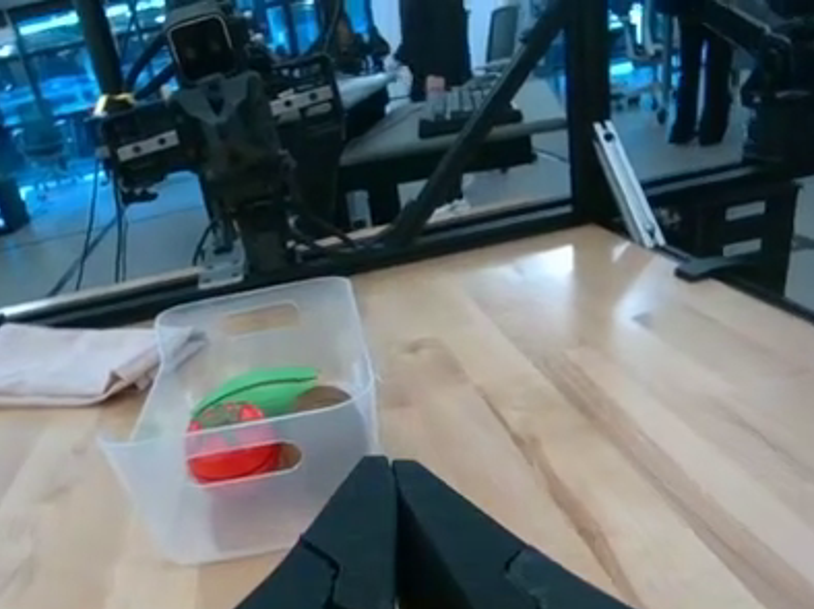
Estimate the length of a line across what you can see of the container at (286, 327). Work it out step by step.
Real span ≈ 13.1 cm
Edge pixels: (106, 451), (375, 399)
Span in pixels = √((375 - 106)² + (451 - 399)²) = 274 px
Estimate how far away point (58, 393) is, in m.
0.57
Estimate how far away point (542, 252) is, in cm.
69.1
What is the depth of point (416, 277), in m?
0.70
